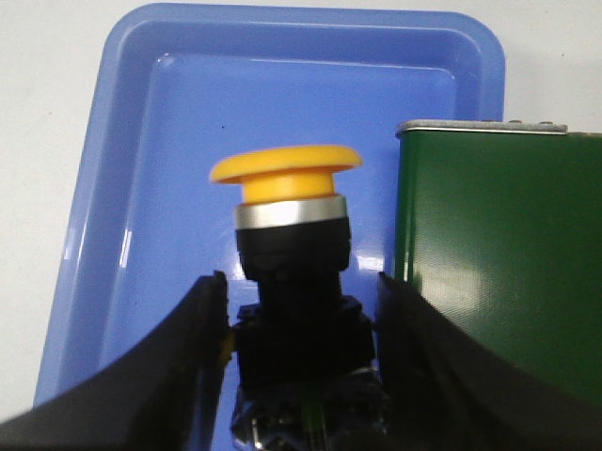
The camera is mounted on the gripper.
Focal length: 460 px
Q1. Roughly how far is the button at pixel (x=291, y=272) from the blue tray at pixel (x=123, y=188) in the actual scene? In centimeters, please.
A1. That's roughly 24.3cm.

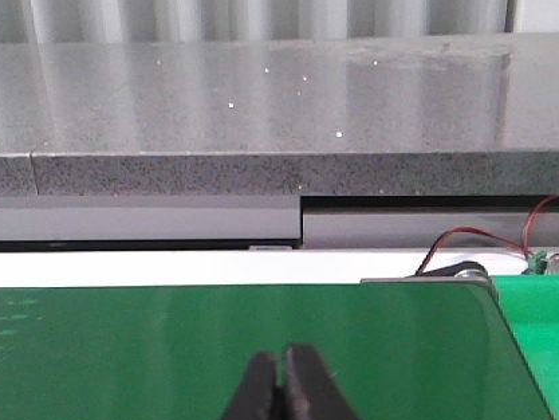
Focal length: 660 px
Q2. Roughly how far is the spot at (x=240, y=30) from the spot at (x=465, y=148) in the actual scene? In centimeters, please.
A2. That's roughly 58.4cm.

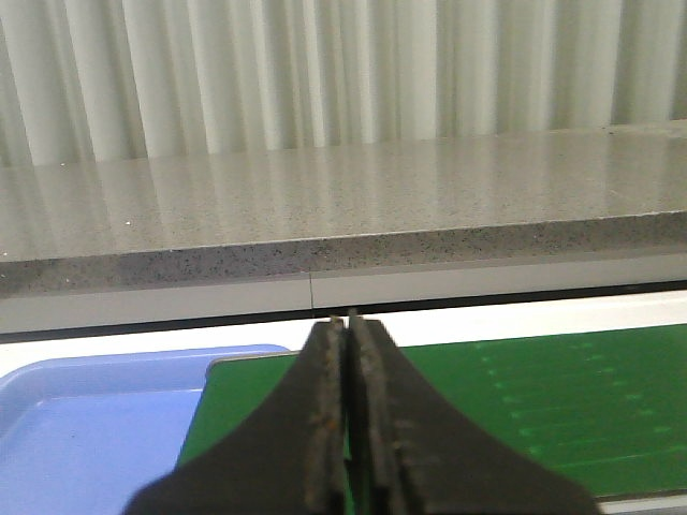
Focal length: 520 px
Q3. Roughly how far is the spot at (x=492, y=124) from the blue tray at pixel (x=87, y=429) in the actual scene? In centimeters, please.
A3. That's roughly 90.1cm.

